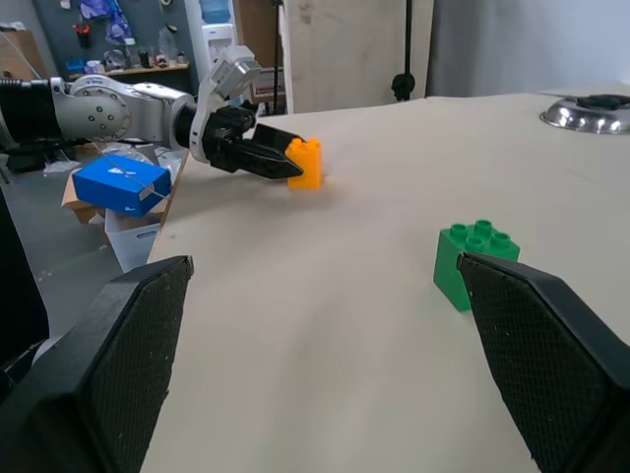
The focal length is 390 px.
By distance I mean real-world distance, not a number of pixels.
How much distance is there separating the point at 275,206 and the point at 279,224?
1.55 inches

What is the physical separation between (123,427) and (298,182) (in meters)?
0.352

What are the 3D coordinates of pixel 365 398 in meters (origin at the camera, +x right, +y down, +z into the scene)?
(0.028, 0.082, 0.196)

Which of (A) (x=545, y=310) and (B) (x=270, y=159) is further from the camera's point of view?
(B) (x=270, y=159)

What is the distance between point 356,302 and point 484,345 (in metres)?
0.168

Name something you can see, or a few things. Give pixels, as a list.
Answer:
- blue box (122, 184)

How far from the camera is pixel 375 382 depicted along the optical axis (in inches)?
8.02

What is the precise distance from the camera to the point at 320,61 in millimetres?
1049

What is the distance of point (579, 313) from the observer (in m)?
0.066

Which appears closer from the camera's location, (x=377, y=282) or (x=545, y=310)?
(x=545, y=310)

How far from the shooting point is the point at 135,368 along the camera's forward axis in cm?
6.9

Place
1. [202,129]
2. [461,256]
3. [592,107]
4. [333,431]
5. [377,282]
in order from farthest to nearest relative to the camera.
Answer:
[592,107] > [202,129] > [377,282] > [333,431] > [461,256]

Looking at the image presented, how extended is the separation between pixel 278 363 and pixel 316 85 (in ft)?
3.249

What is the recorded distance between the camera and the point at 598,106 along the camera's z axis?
0.533 metres

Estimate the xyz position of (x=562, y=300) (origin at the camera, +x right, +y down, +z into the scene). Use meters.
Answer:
(0.045, 0.012, 0.069)

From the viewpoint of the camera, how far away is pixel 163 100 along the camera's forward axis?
39.7 cm

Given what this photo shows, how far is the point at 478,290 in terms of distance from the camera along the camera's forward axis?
9.5 cm

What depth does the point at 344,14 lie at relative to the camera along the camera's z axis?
3.288 ft
